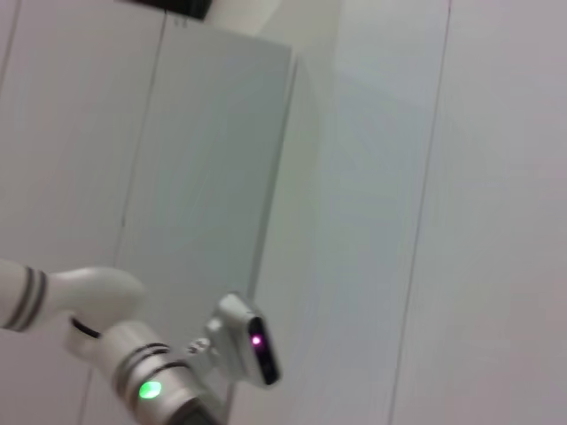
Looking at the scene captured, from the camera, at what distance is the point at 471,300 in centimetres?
62.2

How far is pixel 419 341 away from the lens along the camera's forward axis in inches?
27.94

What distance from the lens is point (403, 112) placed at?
2.868 ft

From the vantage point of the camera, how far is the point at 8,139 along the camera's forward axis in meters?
1.537

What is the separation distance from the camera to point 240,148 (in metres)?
1.702

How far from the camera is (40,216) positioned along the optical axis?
5.066 ft

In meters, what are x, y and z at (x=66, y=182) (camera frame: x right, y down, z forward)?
(-0.646, -0.091, 1.568)

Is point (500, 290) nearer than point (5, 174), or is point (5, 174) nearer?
point (500, 290)

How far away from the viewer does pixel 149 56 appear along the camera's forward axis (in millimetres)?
1665

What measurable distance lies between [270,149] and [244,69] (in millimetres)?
271

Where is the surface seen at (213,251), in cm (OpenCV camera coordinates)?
(-23.4, 11.7, 165.5)

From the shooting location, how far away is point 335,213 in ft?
3.508

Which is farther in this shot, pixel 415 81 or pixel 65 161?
pixel 65 161

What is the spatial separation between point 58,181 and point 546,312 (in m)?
1.403

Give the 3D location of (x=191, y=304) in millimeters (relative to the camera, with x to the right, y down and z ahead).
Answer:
(-297, 274, 1631)

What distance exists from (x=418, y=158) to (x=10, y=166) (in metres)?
1.225

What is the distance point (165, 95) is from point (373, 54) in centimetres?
83.2

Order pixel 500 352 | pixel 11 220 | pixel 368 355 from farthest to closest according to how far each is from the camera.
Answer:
pixel 11 220
pixel 368 355
pixel 500 352

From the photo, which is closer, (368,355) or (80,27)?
(368,355)

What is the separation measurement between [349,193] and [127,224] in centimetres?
83.5

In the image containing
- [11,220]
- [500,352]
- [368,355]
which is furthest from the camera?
[11,220]

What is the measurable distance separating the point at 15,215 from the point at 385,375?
1.204 metres

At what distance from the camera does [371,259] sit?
0.882 metres
